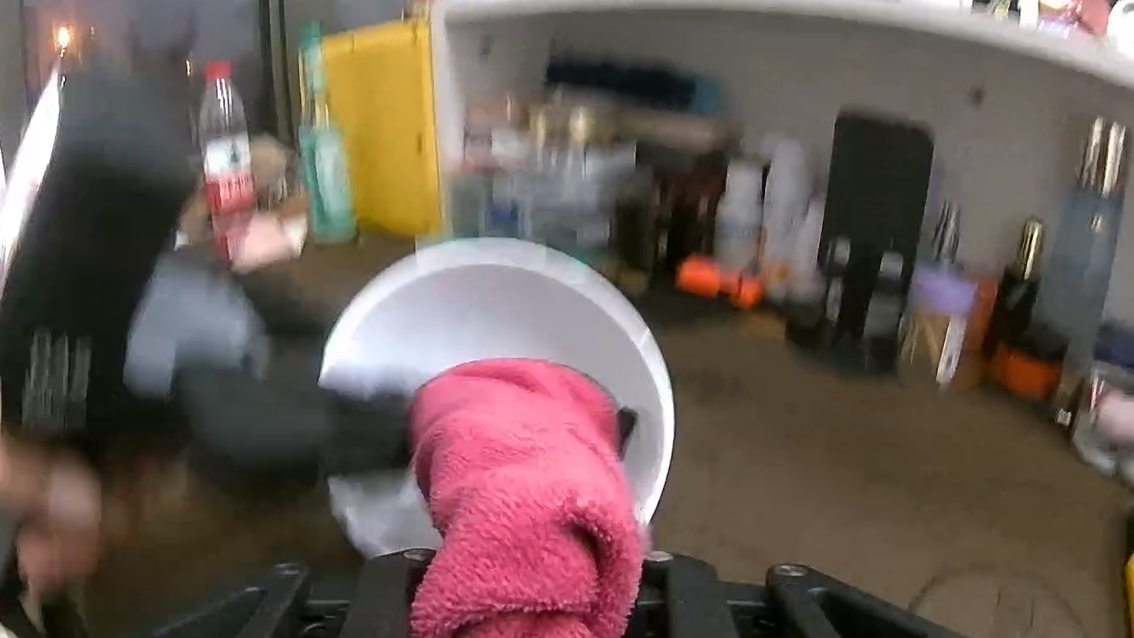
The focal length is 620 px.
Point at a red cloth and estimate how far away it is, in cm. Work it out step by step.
Position in the image: (529, 508)
Endpoints: (440, 533), (639, 524)
Size in the image = √((639 - 440)² + (533 - 524)²) = 199 px
Real size ≈ 3.1 cm
Distance from the camera = focal length × real size / size in the image = 620 × 3.1 / 199 = 9.7 cm
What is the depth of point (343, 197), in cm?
59.8
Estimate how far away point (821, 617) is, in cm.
7.4
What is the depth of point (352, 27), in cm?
102.9
